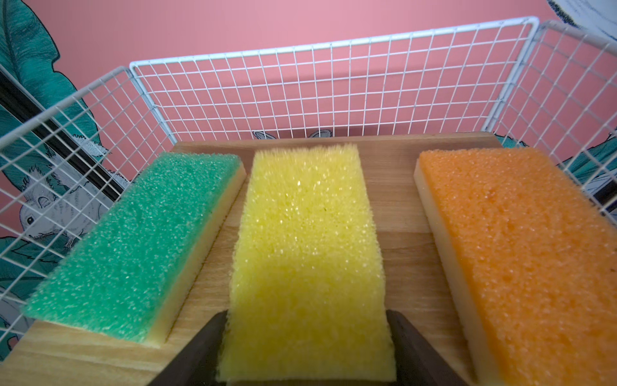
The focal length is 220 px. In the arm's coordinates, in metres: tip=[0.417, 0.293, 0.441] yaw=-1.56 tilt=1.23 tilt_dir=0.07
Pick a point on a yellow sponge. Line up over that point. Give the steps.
Yellow sponge: at (525, 240)
Spot straight below the gripper: (303, 323)
Gap right in the image ≈ 0.101 m
Gap up in the image ≈ 0.024 m
Image right, in the arm's axes = (cos(yaw), sin(yaw)) = (cos(-1.56), sin(-1.56)) = (0.011, -1.000)
Image up, in the arm's axes = (-sin(yaw), cos(yaw)) = (1.000, 0.011)
Move = gap right × image right + gap up × image up = 0.101 × (0.011, -1.000) + 0.024 × (1.000, 0.011) = (0.025, -0.101) m
New position = tip + move = (0.417, 0.293) + (0.025, -0.101) = (0.442, 0.192) m
Length of the move = √(0.025² + (-0.101)²) = 0.104 m
Already lined up (within 0.02 m)? 0.104 ≥ 0.02, so no
